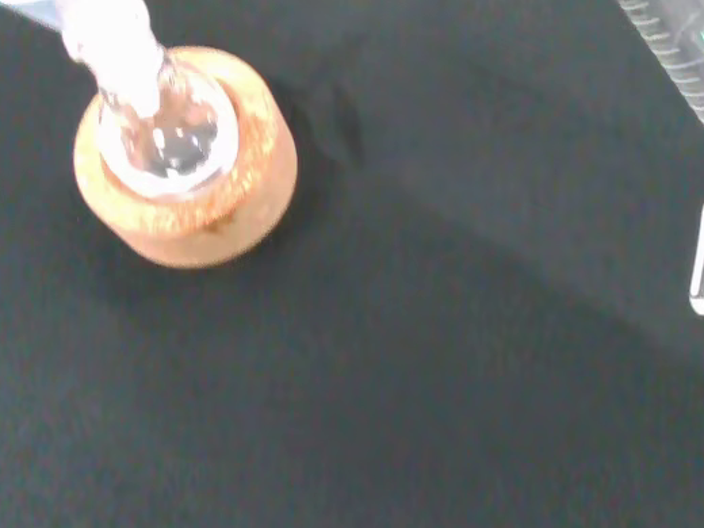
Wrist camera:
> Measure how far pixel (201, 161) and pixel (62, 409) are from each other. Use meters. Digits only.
0.106
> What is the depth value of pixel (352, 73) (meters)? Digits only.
0.348
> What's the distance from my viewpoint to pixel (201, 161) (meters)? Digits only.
0.300
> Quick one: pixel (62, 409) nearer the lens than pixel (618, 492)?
No
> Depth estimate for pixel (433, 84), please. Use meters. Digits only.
0.338
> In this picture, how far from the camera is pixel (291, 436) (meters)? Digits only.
0.293
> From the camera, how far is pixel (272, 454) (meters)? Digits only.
0.292
